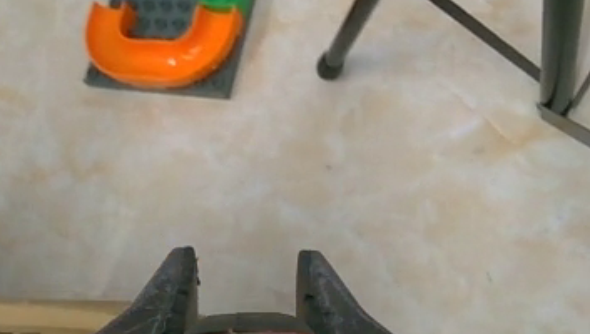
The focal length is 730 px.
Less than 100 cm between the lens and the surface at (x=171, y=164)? Yes
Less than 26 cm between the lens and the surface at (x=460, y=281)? No
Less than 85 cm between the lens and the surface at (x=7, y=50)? Yes
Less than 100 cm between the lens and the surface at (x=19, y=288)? Yes
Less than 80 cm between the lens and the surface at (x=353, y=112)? Yes
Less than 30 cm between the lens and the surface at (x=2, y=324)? Yes
